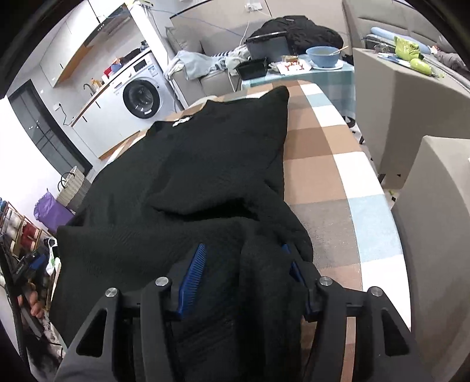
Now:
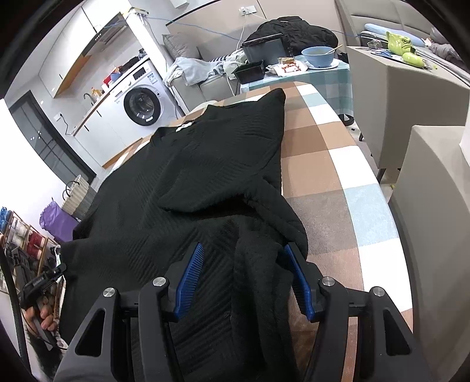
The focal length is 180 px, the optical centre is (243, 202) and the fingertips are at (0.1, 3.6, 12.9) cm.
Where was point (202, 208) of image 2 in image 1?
[198, 210]
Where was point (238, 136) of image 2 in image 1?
[237, 135]
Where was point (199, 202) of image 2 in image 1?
[195, 203]
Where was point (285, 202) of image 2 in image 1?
[288, 209]
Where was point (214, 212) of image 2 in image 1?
[212, 214]
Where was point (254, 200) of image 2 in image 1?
[254, 206]
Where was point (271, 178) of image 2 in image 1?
[273, 182]
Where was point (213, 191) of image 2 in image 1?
[211, 192]
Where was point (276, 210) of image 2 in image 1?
[278, 218]
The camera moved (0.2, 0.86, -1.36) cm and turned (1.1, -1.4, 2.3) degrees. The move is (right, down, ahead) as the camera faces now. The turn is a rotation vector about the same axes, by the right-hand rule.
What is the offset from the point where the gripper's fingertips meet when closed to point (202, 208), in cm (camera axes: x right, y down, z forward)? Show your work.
Same point in image 1: (198, 210)
Lens distortion: small
Without the rotation = (198, 210) rotated by (-1.1, 1.4, -2.3) degrees = (203, 215)
Parallax in y = 215 - 208 = 7 px, too small to triangulate
Depth ≈ 19.4 cm
Right of the camera = (x - centre x) · depth / focal length = (202 - 243) · 19.4 / 180 = -4.4 cm
Down from the camera = (y - centre y) · depth / focal length = (208 - 202) · 19.4 / 180 = 0.6 cm
From the fingertips = (right, down, depth) - fingertips = (-4.4, 0.6, 19.4) - (0.1, 3.6, 12.9) = (-4.5, -3.0, 6.5) cm
If I closed now, would that point be between the fingertips? no
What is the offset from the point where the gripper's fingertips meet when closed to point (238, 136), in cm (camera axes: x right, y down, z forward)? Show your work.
Same point in image 1: (237, 135)
Lens distortion: small
Without the rotation = (237, 135) rotated by (-1.1, 1.4, -2.3) degrees = (239, 139)
Parallax in y = 139 - 136 = 3 px, too small to triangulate
Depth ≈ 25.6 cm
Right of the camera ≈ -0.7 cm
Down from the camera ≈ -9.7 cm
From the fingertips = (right, down, depth) - fingertips = (-0.7, -9.7, 25.6) - (0.1, 3.6, 12.9) = (-0.8, -13.3, 12.7) cm
If I closed now, would that point be between the fingertips? no
